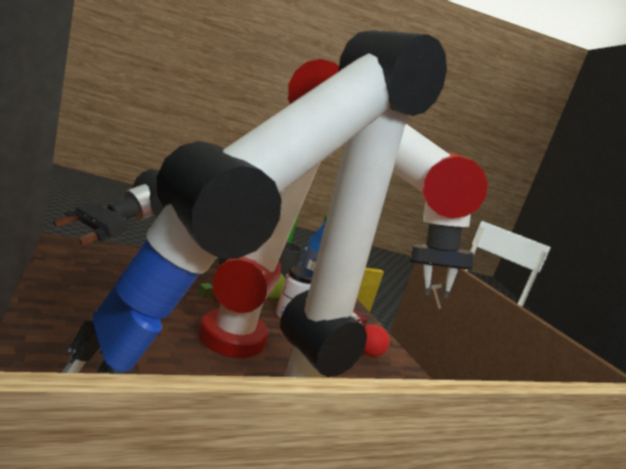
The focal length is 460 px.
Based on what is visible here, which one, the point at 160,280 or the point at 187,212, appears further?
the point at 160,280

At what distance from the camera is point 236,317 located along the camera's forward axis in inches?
33.52

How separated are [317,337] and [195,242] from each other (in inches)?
10.58

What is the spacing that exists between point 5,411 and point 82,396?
0.144 feet

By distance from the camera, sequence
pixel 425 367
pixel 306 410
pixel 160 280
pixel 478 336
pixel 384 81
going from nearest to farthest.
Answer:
1. pixel 306 410
2. pixel 160 280
3. pixel 384 81
4. pixel 478 336
5. pixel 425 367

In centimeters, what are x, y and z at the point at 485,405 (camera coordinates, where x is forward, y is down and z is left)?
(45.9, 17.2, -17.4)

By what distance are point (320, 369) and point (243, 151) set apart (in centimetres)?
34.2

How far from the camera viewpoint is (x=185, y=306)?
3.216 feet

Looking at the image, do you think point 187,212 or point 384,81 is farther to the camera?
point 384,81

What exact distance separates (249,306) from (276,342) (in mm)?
158

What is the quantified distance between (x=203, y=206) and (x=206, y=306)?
65.1 centimetres

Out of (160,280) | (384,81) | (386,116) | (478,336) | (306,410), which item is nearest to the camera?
(306,410)

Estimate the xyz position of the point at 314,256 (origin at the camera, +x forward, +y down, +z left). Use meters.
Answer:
(1.173, 0.057, -0.004)

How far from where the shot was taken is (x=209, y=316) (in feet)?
2.947

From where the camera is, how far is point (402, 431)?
16.87 inches

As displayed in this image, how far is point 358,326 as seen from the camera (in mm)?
653

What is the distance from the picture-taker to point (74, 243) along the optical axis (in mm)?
1119

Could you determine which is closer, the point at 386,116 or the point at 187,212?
the point at 187,212

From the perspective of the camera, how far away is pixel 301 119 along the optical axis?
47.4 centimetres

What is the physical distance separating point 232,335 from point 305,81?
0.472 meters

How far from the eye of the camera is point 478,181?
738 mm

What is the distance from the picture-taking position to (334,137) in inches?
19.41

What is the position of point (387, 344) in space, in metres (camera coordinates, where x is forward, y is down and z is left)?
(0.985, 0.237, -0.161)
